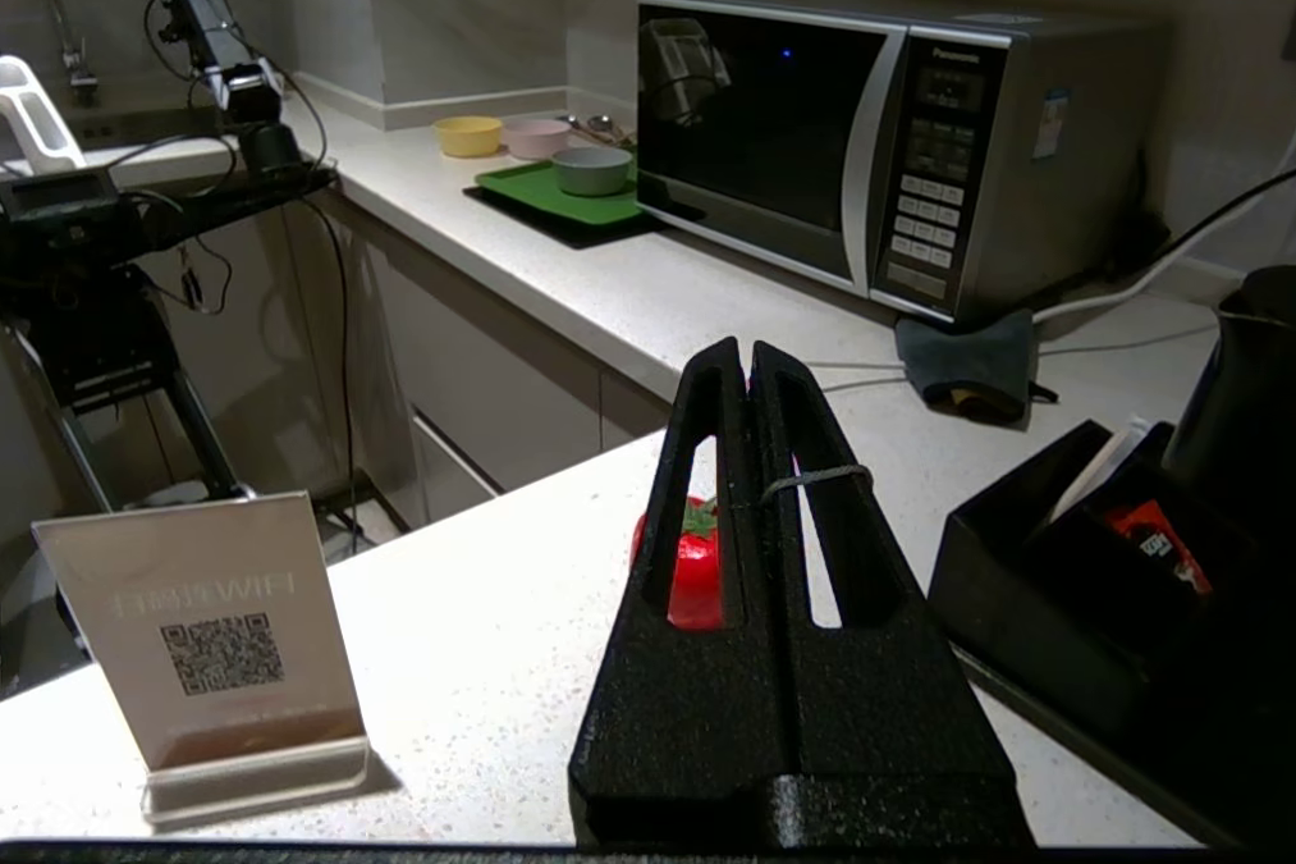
Planning a pinch grasp on the QR sign: how wide is it? (in mm) Roughly is fine. Format: JSON
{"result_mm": 101}
From this vantage point, how far off is the QR sign? (in mm) Roughly is fine. Format: JSON
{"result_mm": 363}
